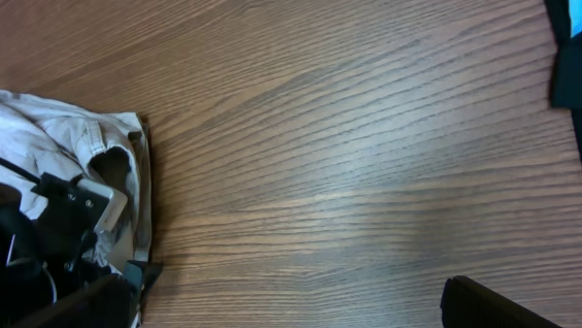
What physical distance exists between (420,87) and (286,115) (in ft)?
0.413

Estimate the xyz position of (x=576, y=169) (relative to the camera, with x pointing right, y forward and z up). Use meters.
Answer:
(0.222, 0.262, -0.004)

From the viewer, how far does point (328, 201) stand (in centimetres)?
32.3

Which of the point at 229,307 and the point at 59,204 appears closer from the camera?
the point at 59,204

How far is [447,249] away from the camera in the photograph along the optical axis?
29.1 centimetres

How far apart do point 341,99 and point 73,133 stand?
0.265 m

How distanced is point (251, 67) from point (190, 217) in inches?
6.96

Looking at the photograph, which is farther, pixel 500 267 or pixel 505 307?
pixel 500 267

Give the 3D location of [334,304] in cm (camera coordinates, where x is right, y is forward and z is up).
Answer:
(4.2, 32.2, -13.7)

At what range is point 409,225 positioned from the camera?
0.985 feet

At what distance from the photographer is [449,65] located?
0.948ft

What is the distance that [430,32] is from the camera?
0.294 meters

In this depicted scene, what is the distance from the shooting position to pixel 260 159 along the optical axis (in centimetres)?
34.5

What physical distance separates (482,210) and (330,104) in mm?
162

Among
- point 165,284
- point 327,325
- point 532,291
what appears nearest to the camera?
point 532,291

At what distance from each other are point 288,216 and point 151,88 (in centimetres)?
21.8

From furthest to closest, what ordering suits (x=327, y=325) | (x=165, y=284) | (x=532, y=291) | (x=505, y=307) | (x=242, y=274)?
(x=165, y=284) > (x=242, y=274) > (x=327, y=325) > (x=532, y=291) > (x=505, y=307)

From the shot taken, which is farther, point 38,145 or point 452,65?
point 38,145

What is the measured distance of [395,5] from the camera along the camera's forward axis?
30.3cm

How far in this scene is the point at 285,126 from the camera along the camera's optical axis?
336 millimetres

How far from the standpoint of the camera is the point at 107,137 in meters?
0.321

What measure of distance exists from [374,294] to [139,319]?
0.278 m

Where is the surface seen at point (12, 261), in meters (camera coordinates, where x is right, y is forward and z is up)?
(-0.197, 0.230, -0.069)
